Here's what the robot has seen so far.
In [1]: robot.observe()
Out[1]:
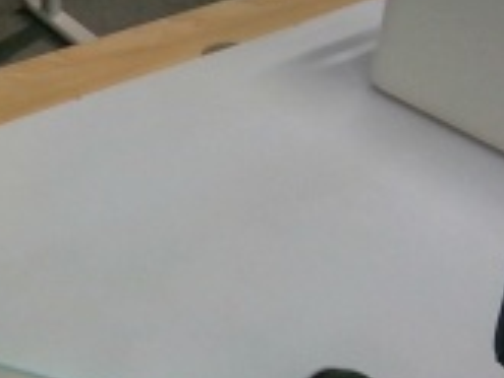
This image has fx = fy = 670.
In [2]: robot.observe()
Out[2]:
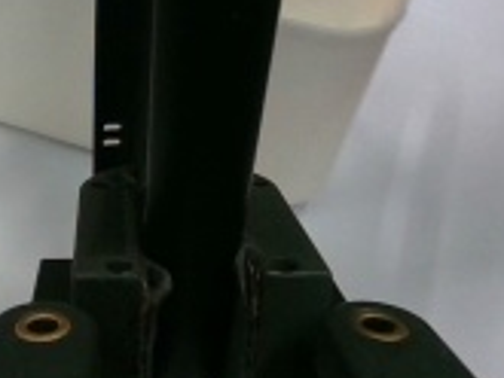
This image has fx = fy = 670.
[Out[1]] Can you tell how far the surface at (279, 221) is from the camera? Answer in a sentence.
The surface at (279, 221) has a depth from the camera of 344 millimeters.
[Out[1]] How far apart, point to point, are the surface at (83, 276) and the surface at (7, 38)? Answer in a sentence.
Measured point to point, the surface at (83, 276) and the surface at (7, 38) are 1686 millimeters apart.
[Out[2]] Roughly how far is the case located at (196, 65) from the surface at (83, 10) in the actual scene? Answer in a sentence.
The segment joining the case located at (196, 65) and the surface at (83, 10) has a length of 181 millimeters.
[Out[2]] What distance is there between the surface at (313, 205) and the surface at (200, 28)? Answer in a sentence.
The distance separating the surface at (313, 205) and the surface at (200, 28) is roughly 234 millimeters.
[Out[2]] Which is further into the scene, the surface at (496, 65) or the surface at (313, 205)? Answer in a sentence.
Checking the surface at (496, 65) against the surface at (313, 205), the farther from the camera turns out to be the surface at (496, 65).
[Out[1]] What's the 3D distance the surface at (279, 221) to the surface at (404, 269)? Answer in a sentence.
The Euclidean distance from the surface at (279, 221) to the surface at (404, 269) measures 62 millimeters.
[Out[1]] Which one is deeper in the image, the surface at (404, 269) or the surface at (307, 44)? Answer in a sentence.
Given the surface at (307, 44) and the surface at (404, 269), the farther one from the lens is the surface at (307, 44).
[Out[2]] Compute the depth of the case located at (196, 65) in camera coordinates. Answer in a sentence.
In camera coordinates, the case located at (196, 65) has a depth of 67 millimeters.
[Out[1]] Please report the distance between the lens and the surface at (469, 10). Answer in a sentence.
The camera sees the surface at (469, 10) at a depth of 393 millimeters.
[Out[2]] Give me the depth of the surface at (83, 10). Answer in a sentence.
From where the picture was taken, the surface at (83, 10) is about 232 millimeters away.
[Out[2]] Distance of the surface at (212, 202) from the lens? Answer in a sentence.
The surface at (212, 202) appears at a camera distance of 77 millimeters.
